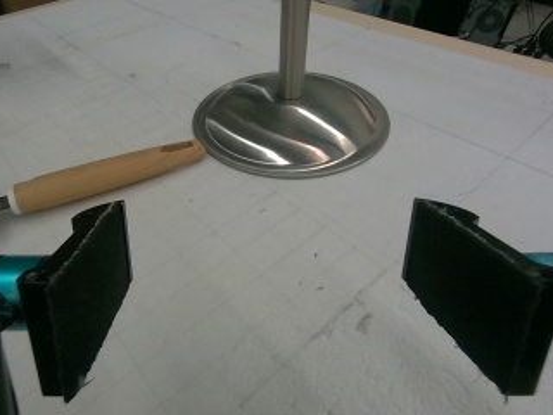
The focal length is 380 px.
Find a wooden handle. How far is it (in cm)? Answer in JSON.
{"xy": [64, 185], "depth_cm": 22.3}
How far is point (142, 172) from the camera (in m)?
0.238
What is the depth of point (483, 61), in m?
0.335
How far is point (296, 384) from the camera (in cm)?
14.8
